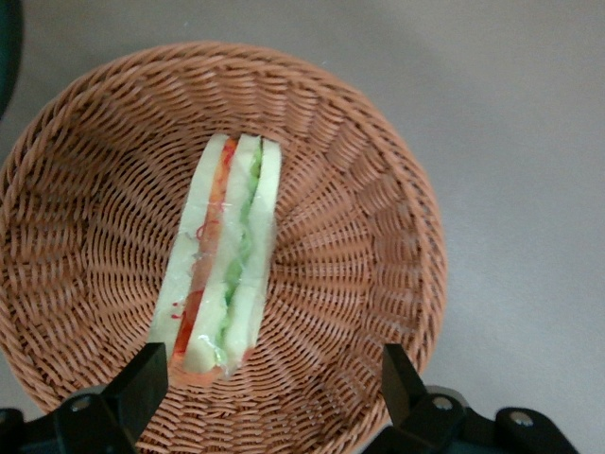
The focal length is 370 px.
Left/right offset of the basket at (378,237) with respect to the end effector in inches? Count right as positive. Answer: +2.6
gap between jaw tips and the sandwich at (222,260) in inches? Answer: 2.1
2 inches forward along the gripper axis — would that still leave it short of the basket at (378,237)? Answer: yes
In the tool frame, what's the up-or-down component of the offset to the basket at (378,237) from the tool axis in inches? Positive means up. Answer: +1.2
